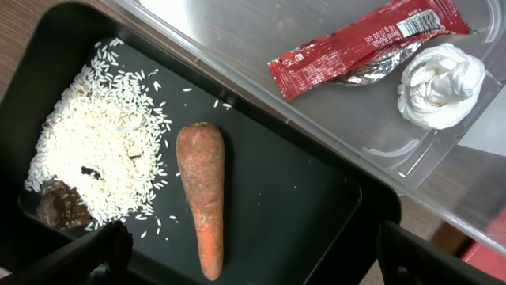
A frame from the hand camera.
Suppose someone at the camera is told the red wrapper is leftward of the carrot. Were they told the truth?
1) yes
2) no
2)

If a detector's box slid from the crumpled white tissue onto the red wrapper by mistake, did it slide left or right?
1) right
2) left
2)

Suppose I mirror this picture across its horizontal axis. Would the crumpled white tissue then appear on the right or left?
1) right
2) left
1)

